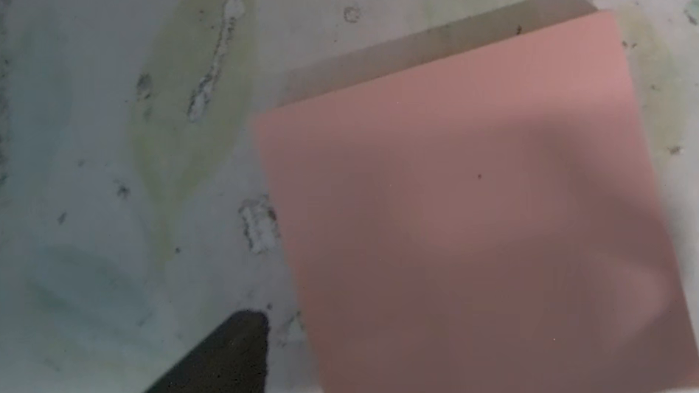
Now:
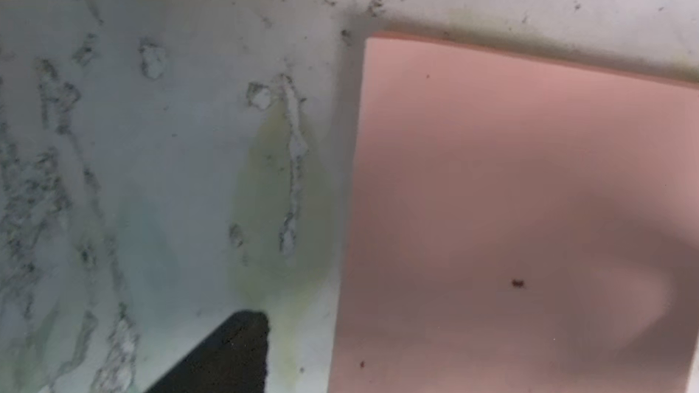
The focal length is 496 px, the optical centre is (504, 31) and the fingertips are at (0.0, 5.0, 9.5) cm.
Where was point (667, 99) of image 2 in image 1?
[604, 45]
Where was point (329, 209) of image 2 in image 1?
[250, 80]
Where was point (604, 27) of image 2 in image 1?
out of view
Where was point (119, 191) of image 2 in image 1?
[30, 11]
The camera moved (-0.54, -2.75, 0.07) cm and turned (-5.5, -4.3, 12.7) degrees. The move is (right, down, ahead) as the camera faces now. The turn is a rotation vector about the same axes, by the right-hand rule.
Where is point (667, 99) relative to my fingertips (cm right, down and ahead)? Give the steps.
Same point in image 1: (604, 45)
Lens distortion: small
Without the rotation = (604, 45) rotated by (5.5, 4.3, -12.7) degrees = (639, -30)
Disparity in y = -30 - 99 = -129 px
Pixels from centre = -30 - 31 = -61 px
Depth = (focal length × move down - pixels from centre × move ahead) / disparity = (496 × (-2.75) - (-61) × 0.07) / (-129) = (-1364 - (-4.27)) / (-129) = -1359.73 / (-129) = 10.5 cm
Right of the camera = (x - centre x) × depth / focal length = (667 - 504) × 10.5 / 496 = 3.5 cm
Down from the camera = (y - centre y) × depth / focal length = (99 - 31) × 10.5 / 496 = 1.4 cm
From the fingertips = (right, down, depth) - fingertips = (3.5, 1.4, 10.5) - (0.0, 5.0, 9.5) = (3.5, -3.6, 1.0) cm
Would closing now pinch that exact spot? no
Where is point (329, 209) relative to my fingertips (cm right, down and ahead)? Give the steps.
Same point in image 1: (250, 80)
Lens distortion: small
Without the rotation = (250, 80) rotated by (5.5, 4.3, -12.7) degrees = (308, 80)
Disparity in y = 80 - 209 = -129 px
Pixels from centre = 80 - 31 = 49 px
Depth = (focal length × move down - pixels from centre × move ahead) / disparity = (496 × (-2.75) - 49 × 0.07) / (-129) = (-1364 - 3.43) / (-129) = -1367.43 / (-129) = 10.6 cm
Right of the camera ≈ -3.7 cm
Down from the camera ≈ 3.5 cm
From the fingertips = (right, down, depth) - fingertips = (-3.7, 3.5, 10.6) - (0.0, 5.0, 9.5) = (-3.7, -1.5, 1.1) cm
Would closing now pinch that exact spot? no
